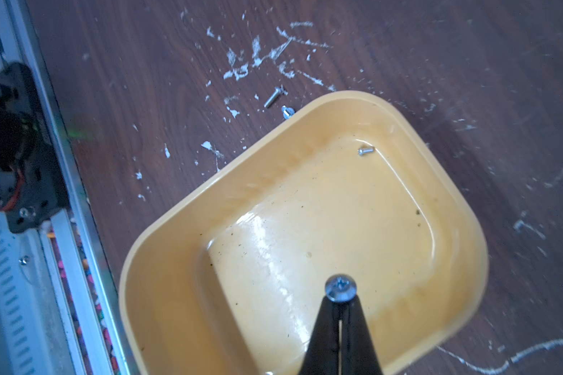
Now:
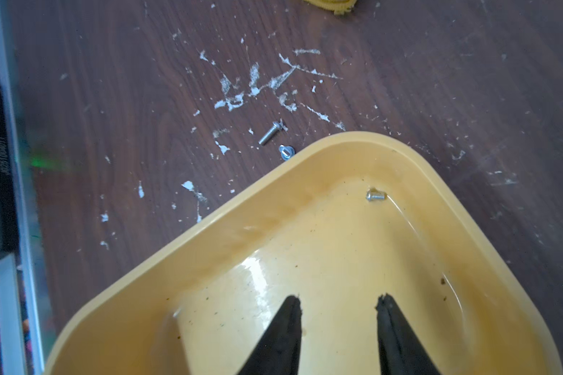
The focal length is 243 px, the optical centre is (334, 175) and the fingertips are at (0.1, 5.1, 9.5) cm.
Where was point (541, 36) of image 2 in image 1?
[501, 1]
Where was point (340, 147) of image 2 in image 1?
[332, 104]
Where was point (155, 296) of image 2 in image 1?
[192, 231]
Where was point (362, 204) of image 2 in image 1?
[354, 157]
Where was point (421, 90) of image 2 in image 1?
[399, 54]
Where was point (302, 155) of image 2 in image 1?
[302, 112]
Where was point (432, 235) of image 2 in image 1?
[410, 176]
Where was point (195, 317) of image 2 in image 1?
[223, 249]
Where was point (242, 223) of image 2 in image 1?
[256, 171]
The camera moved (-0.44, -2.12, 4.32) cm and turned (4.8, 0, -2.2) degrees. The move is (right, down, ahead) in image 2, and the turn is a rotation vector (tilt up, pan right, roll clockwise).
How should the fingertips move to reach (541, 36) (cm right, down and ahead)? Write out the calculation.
Match in image 1: (501, 1)
Lens distortion: small
Corrected for the turn = (501, 1) rotated by (-4.8, 0, 2.2) degrees = (498, 36)
Parallax in x = 498 - 541 = -43 px
Pixels from centre = 498 - 334 = 164 px
Depth = (focal length * move right - pixels from centre * move ahead) / parallax = (243 * (-0.44) - 164 * 4.32) / (-43) = (-106.92 - 708.48) / (-43) = -815.4 / (-43) = 19.0 cm
Right of the camera ≈ 16.2 cm
Down from the camera ≈ -10.2 cm
Offset = (right, down, depth) - fingertips = (16.2, -10.2, 19.0) - (0.1, 5.1, 9.5) = (16.1, -15.3, 9.5) cm
Between the fingers? no
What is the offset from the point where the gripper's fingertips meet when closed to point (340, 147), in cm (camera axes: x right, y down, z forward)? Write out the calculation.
Match in image 1: (332, 104)
Lens distortion: small, but non-square pixels can throw off triangulation
Depth ≈ 13.6 cm
Right of the camera = (x - centre x) * depth / focal length = (340 - 334) * 13.6 / 243 = 0.3 cm
Down from the camera = (y - centre y) * depth / focal length = (147 - 175) * 13.6 / 243 = -1.6 cm
Offset = (right, down, depth) - fingertips = (0.3, -1.6, 13.6) - (0.1, 5.1, 9.5) = (0.2, -6.7, 4.1) cm
Between the fingers? no
